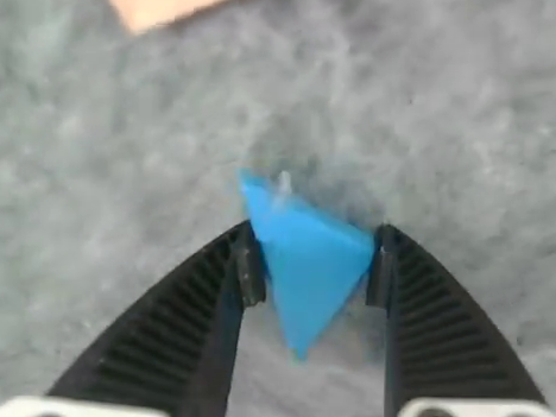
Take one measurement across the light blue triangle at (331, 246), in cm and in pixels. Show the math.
Actual size ≈ 2.3 cm
Edges: (266, 266), (372, 235)
Apparent size = √((372 - 266)² + (266 - 235)²) = 110 px
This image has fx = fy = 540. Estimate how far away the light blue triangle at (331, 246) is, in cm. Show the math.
Depth = focal length · actual size / apparent size = 540 · 2.3 / 110 = 11.3 cm
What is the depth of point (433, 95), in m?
0.10
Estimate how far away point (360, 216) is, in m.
0.12
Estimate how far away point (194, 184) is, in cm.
11.5
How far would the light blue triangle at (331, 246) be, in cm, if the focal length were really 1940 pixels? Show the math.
Depth = focal length · actual size / apparent size = 1940 · 2.3 / 110 = 40.6 cm
